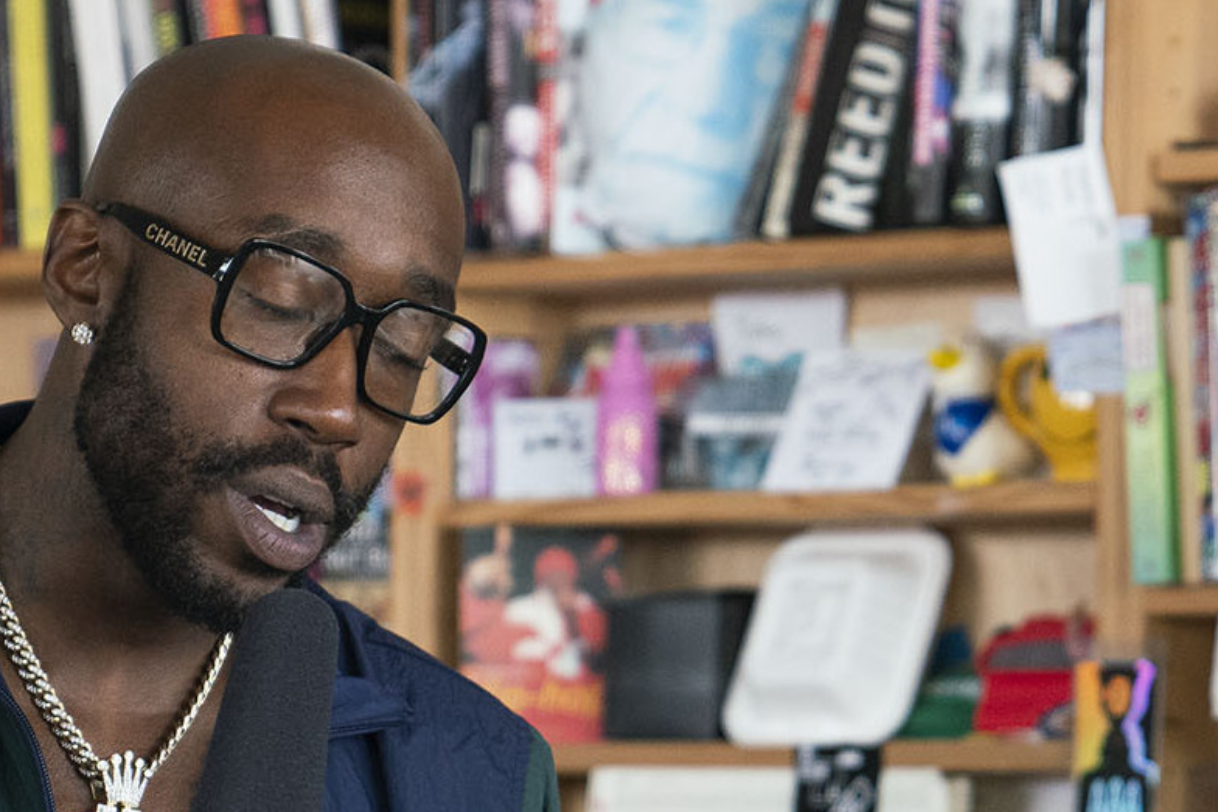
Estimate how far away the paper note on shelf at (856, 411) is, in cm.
392.6
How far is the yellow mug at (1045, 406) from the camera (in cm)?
380.9
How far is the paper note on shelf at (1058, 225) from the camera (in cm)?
369.7
